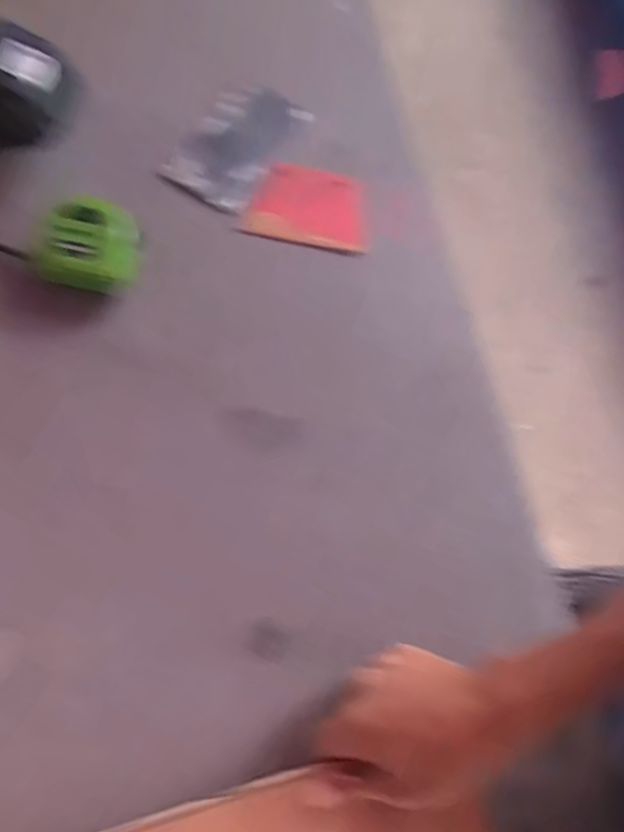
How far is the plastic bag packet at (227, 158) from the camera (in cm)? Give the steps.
Opposite edges: (278, 93), (196, 197)
Physical size ≈ 12.6 cm
Size in the image = √((278 − 196)² + (197 − 93)²) = 132 px
Focal length ≈ 620 px
Distance = focal length × physical size ÷ size in the image = 620 × 12.6 ÷ 132 = 59.2 cm
